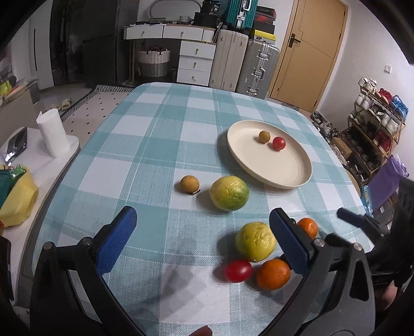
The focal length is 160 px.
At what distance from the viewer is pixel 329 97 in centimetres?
208.6

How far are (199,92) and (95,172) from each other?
496 mm

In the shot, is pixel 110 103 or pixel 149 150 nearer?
pixel 149 150

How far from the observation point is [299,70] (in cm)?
200.3

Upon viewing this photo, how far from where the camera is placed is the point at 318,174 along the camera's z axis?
0.37 metres

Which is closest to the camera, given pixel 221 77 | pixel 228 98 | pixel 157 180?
pixel 157 180

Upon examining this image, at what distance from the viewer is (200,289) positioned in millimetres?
162

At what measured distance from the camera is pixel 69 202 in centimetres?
20.3

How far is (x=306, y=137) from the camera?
50.6 cm

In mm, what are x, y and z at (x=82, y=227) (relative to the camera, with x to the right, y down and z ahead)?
(-189, 102, 182)

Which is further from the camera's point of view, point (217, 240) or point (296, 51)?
point (296, 51)

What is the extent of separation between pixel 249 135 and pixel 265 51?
5.711 ft

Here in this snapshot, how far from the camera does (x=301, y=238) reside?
0.230 feet

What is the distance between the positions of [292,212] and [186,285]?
0.23 metres

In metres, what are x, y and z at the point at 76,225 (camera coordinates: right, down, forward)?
(-0.202, 0.101, 0.181)

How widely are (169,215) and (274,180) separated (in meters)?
0.23

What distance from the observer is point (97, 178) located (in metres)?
0.25
